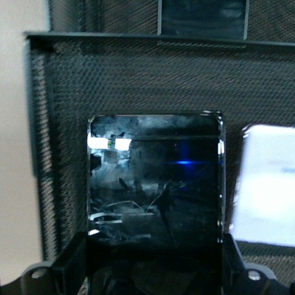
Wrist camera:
Is the long black phone @ (155, 180) nearer the camera than pixel (65, 191), or is it the reverse?
the long black phone @ (155, 180)

what is distance of the small squarish lavender-white phone @ (292, 187) to the camera
roughly 17.5 cm

Tell me: pixel (46, 125) or pixel (158, 226), which is nearer the camera?
pixel (158, 226)

Figure out whether pixel (142, 125) or pixel (243, 267) is nearer the camera.
pixel (243, 267)

Who's closer to the camera, pixel (153, 291) or pixel (291, 161)?
pixel (153, 291)

Give me the direct distance from the small squarish lavender-white phone @ (292, 187) to the long black phone @ (155, 180).
roughly 9.9 cm

